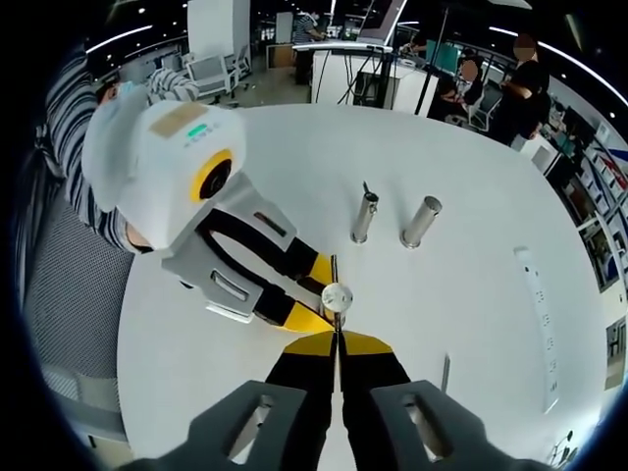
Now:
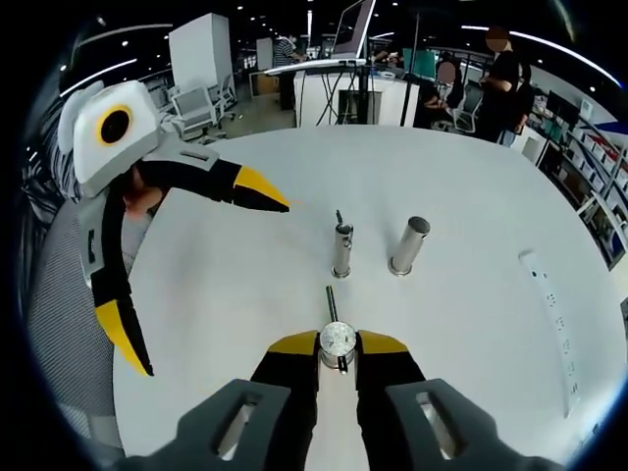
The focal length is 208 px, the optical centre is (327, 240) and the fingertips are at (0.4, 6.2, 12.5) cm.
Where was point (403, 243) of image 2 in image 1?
[416, 219]
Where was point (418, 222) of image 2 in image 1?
[432, 201]
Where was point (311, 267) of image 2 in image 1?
[331, 230]
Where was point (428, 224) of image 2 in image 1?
[440, 204]
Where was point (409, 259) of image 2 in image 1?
[419, 234]
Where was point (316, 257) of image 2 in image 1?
[336, 221]
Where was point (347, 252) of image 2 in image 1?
[370, 219]
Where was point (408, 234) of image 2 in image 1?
[421, 211]
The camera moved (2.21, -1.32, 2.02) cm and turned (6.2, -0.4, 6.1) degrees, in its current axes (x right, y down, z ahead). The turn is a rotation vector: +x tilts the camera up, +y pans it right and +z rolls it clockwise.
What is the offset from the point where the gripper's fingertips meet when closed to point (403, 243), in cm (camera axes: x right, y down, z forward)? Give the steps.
Match in image 1: (416, 219)
Lens distortion: too large to triangulate
Estimated depth ≈ 17.4 cm
Right of the camera ≈ 6.7 cm
Down from the camera ≈ 0.3 cm
From the fingertips = (right, down, depth) - fingertips = (6.7, 0.3, 17.4) - (0.4, 6.2, 12.5) = (6.3, -5.9, 4.9) cm
Between the fingers? no
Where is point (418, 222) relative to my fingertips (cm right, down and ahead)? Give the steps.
Match in image 1: (432, 201)
Lens distortion: too large to triangulate
Estimated depth ≈ 15.9 cm
Right of the camera ≈ 7.5 cm
Down from the camera ≈ -1.5 cm
From the fingertips = (right, down, depth) - fingertips = (7.5, -1.5, 15.9) - (0.4, 6.2, 12.5) = (7.1, -7.7, 3.4) cm
Between the fingers? no
